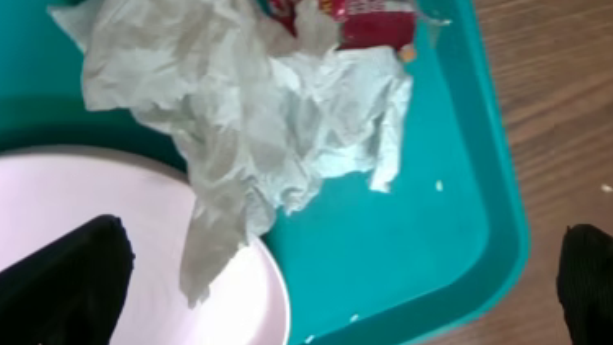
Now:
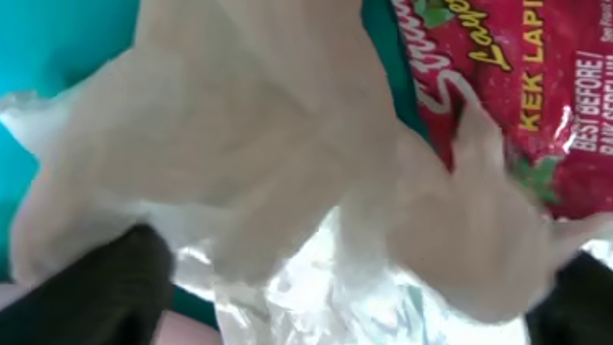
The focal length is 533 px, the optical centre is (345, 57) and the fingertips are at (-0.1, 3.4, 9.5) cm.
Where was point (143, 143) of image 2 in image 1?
[132, 23]
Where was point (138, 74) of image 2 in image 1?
out of view
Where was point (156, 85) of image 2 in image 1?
out of view
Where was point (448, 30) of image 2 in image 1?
out of view
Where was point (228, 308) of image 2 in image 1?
[179, 131]
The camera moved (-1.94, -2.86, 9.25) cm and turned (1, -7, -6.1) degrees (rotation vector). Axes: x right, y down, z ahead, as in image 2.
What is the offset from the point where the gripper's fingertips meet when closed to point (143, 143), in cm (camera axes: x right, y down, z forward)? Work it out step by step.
In image 1: (132, 23)
Lens distortion: small
With the camera's turn undone = (132, 23) rotated by (-1, 7, 6.1) degrees = (209, 15)
Shift in y = 15 − 143 = -128 px
Pixels from centre = 15 − 57 = -42 px
Depth = (focal length × move down − pixels from centre × move ahead) / shift = (533 × (-2.86) − (-42) × 9.25) / (-128) = (-1524.38 − (-388.5)) / (-128) = -1135.88 / (-128) = 8.9 cm
Right of the camera = (x − centre x) × depth / focal length = (143 − 345) × 8.9 / 533 = -3.4 cm
Down from the camera = (y − centre y) × depth / focal length = (143 − 57) × 8.9 / 533 = 1.4 cm
From the fingertips = (right, down, depth) − fingertips = (-3.4, 1.4, 8.9) − (-0.1, 3.4, 9.5) = (-3.3, -2.0, -0.6) cm
Would closing now pinch that exact spot? no
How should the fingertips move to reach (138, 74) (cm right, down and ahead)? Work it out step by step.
In image 1: out of view, so can't triangulate
Estimated depth ≈ 10.0 cm
Right of the camera = (x − centre x) × depth / focal length = (138 − 345) × 10.0 / 533 = -3.9 cm
Down from the camera = (y − centre y) × depth / focal length = (74 − 57) × 10.0 / 533 = 0.3 cm
From the fingertips = (right, down, depth) − fingertips = (-3.9, 0.3, 10.0) − (-0.1, 3.4, 9.5) = (-3.8, -3.1, 0.5) cm
Would closing now pinch that exact spot? no
